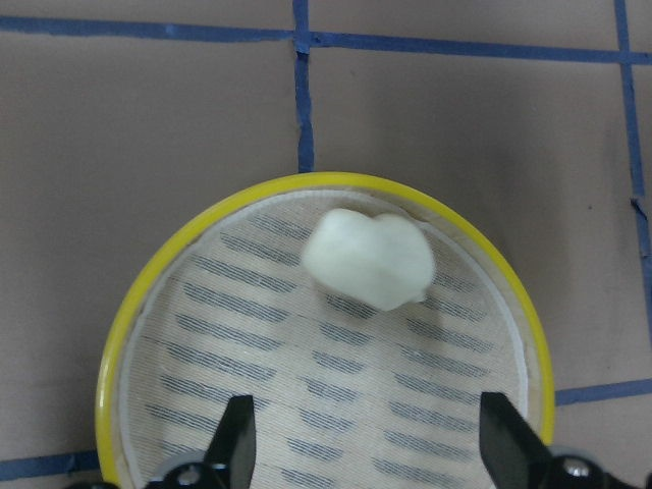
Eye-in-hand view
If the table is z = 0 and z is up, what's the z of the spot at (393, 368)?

1.9 centimetres

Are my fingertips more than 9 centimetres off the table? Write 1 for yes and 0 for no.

1

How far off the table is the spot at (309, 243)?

3.1 centimetres

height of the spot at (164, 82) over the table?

0.0 centimetres

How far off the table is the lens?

28.4 centimetres

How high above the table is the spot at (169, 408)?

1.6 centimetres

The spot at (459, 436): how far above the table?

2.1 centimetres

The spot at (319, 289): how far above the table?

2.0 centimetres

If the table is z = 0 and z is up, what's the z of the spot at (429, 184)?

0.0 centimetres

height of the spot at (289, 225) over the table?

2.7 centimetres

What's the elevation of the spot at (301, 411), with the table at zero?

2.0 centimetres

